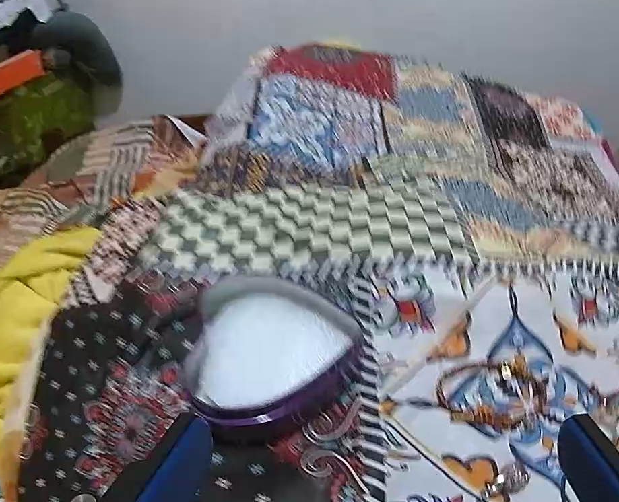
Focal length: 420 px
### how much further back is pixel x=245, y=40 compared to pixel x=591, y=235
Tell me briefly.
About 0.99 metres.

### how much further back is pixel x=526, y=34 compared to pixel x=287, y=214
Tell me briefly.
About 0.88 metres.

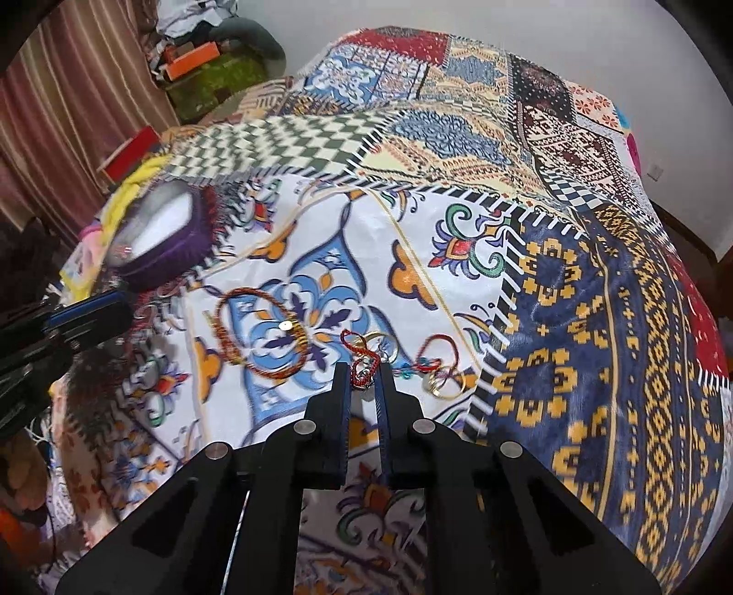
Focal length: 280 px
### how much further back is pixel x=189, y=240 compared to pixel x=280, y=418
Tell me briefly.
About 0.04 metres.

